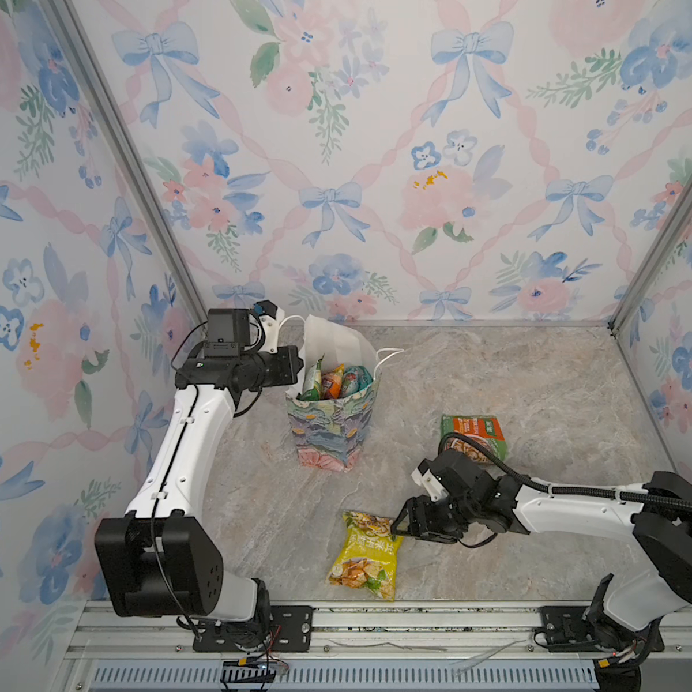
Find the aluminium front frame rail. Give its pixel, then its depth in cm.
(357, 646), 74.2 cm
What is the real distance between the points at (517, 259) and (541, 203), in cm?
15.5
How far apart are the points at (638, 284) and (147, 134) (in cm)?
119.8
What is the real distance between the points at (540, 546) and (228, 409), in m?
0.658
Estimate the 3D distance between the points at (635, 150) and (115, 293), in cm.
111.2
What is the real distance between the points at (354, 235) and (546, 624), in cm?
90.5
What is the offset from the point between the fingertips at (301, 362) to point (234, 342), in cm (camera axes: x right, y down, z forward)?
-5.5, -2.5, -21.0
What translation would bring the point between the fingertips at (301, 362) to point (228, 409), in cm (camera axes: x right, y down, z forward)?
-4.0, 6.5, -27.5
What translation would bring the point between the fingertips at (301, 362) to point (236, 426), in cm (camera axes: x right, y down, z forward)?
-19.1, 14.9, 19.2
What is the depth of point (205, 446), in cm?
49.7
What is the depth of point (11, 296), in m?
0.606
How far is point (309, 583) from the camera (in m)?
0.806
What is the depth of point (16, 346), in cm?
61.3
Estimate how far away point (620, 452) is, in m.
0.977
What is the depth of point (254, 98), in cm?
82.4
